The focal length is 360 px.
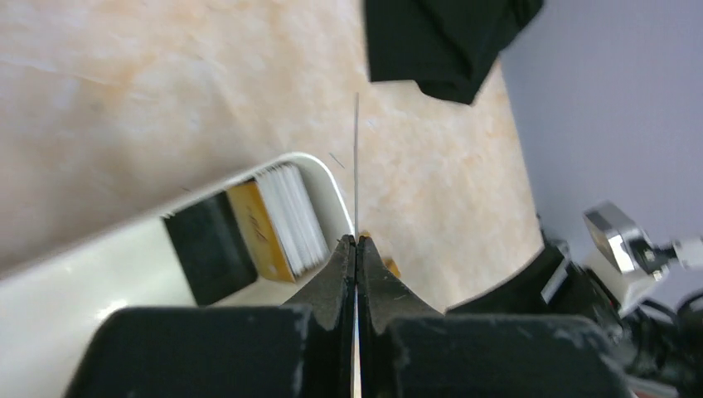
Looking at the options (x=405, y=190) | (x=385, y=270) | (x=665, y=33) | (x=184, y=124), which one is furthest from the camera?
(x=665, y=33)

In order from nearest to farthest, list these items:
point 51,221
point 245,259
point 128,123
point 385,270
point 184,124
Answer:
point 385,270
point 51,221
point 128,123
point 184,124
point 245,259

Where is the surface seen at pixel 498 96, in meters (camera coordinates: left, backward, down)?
(-0.224, -0.566, -0.163)

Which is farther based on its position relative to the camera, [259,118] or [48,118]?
[259,118]

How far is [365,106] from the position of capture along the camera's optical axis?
401 mm

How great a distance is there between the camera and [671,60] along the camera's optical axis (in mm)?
474

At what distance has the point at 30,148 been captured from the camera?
23.1 cm

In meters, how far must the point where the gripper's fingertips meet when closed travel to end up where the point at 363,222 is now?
0.248

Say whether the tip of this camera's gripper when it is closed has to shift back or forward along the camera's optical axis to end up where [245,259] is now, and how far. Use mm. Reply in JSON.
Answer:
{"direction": "forward", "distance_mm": 165}

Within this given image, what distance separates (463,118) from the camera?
51.1 centimetres

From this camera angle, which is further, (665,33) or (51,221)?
(665,33)

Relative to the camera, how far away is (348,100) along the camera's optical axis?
1.270 ft

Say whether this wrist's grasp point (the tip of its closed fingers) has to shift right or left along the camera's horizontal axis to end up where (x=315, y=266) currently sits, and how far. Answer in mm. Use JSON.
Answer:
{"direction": "left", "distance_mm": 34}

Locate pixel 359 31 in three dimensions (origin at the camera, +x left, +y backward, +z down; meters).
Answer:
(-0.002, -0.398, -0.187)

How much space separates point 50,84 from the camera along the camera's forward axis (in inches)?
9.36

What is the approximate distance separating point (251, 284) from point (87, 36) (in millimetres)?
225

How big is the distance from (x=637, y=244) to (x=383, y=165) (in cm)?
24.6

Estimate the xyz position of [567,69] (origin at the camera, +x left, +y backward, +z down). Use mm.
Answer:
(-336, -567, -208)

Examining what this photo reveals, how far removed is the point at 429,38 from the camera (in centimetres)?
41.9

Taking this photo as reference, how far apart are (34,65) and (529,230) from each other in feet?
2.144

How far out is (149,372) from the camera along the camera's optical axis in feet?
0.097

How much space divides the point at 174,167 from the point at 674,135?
25.37 inches

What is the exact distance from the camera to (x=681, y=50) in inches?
18.25

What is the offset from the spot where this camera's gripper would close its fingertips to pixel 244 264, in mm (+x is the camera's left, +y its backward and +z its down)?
(99, -164, 38)

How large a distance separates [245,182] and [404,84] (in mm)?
254

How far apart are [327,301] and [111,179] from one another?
0.814ft

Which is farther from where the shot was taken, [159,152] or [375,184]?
[375,184]
